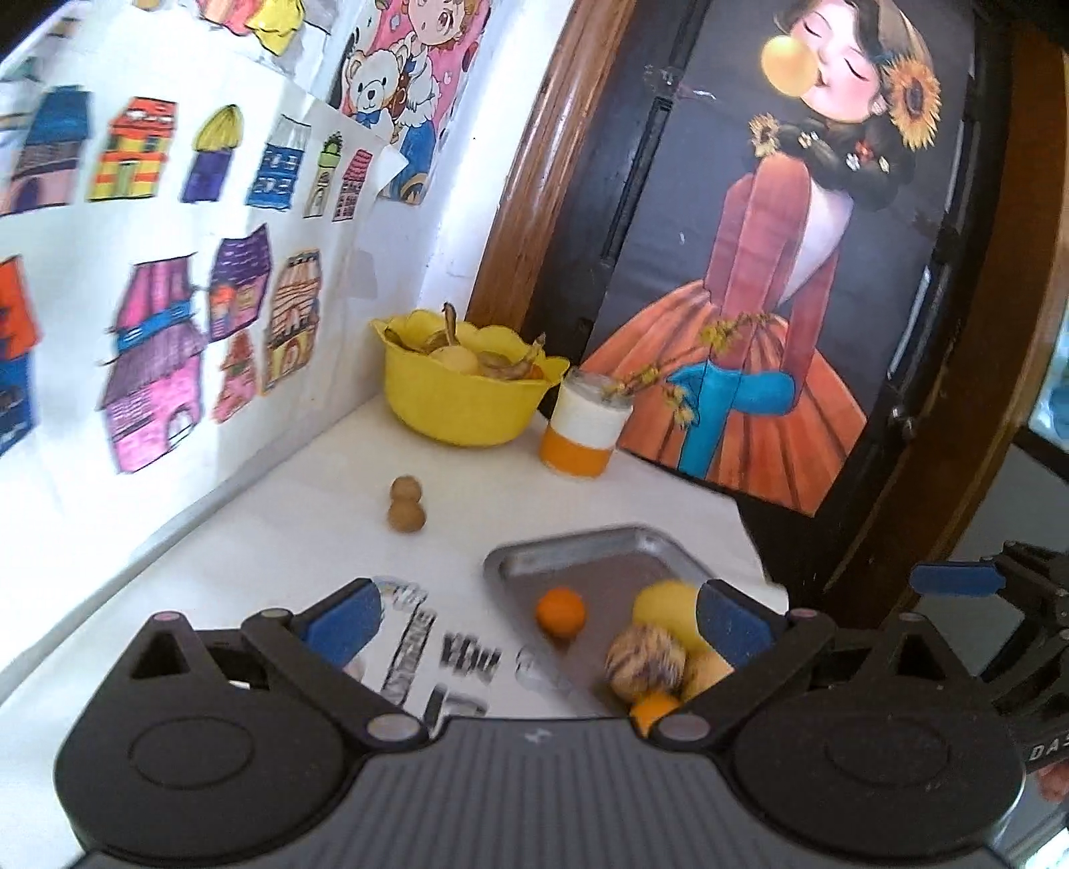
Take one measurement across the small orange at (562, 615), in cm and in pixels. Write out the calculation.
Physical size ≈ 3.5 cm
Opposite edges: (542, 595), (579, 632)
Size in pixels = √((579 - 542)² + (632 - 595)²) = 52 px
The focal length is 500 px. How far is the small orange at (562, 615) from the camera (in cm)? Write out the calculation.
Depth = focal length · physical size / size in pixels = 500 · 3.5 / 52 = 33.7 cm
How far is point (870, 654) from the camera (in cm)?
7.1
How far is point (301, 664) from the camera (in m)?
0.074
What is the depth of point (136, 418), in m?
0.191
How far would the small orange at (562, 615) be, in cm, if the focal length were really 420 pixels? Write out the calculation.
Depth = focal length · physical size / size in pixels = 420 · 3.5 / 52 = 28.3 cm
